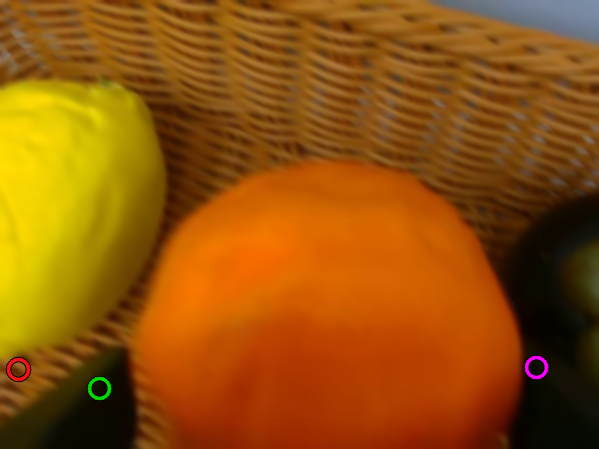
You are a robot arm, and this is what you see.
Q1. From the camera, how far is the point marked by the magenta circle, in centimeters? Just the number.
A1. 10.2

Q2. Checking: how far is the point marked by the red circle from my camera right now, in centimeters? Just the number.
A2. 22.1

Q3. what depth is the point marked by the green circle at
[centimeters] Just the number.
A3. 10.1

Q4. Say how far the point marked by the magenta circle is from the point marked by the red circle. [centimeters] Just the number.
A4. 19.4

